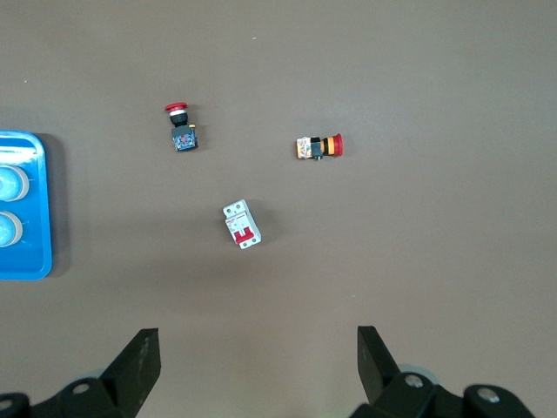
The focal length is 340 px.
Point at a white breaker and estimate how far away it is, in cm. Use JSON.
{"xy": [240, 224], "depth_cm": 55.0}
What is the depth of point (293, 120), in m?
0.590
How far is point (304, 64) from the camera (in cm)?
57.7
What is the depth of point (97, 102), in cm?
58.7
